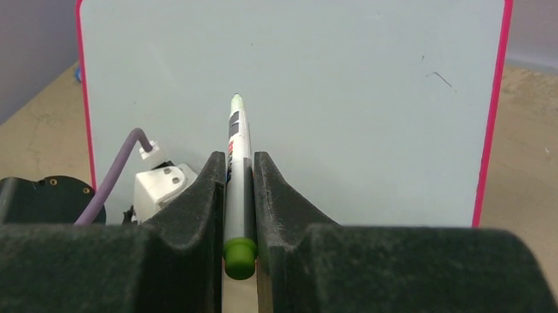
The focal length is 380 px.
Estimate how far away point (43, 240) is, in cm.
3.4
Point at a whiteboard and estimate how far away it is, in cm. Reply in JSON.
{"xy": [358, 59], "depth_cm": 33.5}
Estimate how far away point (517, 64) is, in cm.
57.5
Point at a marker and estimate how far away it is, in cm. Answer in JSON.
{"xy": [239, 231], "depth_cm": 10.3}
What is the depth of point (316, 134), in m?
0.361
